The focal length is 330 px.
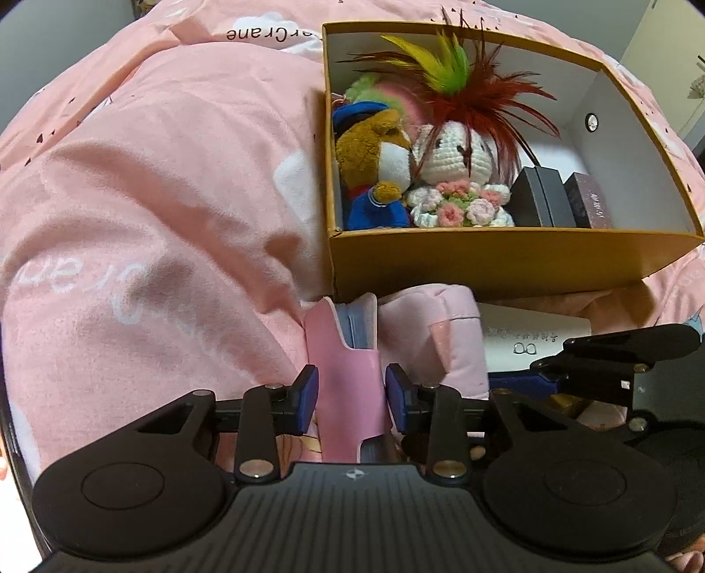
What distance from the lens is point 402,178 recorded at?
0.681 feet

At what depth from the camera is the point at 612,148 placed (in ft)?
0.80

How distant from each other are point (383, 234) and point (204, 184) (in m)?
0.10

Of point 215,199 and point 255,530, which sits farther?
point 215,199

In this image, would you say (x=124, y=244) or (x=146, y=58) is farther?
(x=146, y=58)

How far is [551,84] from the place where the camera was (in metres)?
0.25

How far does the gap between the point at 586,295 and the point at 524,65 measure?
0.23 metres

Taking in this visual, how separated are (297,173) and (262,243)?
6.2 centimetres

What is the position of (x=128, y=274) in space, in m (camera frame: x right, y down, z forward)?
(-0.088, -0.008, 0.106)

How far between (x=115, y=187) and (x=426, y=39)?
26.3 cm

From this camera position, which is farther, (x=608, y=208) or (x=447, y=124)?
(x=608, y=208)

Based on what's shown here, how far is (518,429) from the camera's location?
7.0cm

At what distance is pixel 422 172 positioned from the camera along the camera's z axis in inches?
8.66

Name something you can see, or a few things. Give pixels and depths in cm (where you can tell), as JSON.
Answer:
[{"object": "smooth pink card holder", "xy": [348, 388]}, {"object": "plush bear", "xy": [375, 172], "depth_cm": 20.3}, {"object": "rigid mustard cardboard box", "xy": [507, 260], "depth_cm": 17.6}, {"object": "pink bedcover", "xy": [154, 146], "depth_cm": 13.4}, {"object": "crocheted bunny", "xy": [454, 176], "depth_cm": 21.1}]

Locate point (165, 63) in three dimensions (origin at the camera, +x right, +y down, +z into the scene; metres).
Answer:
(-0.223, -0.273, 0.267)

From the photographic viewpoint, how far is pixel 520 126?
1.016ft

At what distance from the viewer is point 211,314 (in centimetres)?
14.6

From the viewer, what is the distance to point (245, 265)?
176 mm
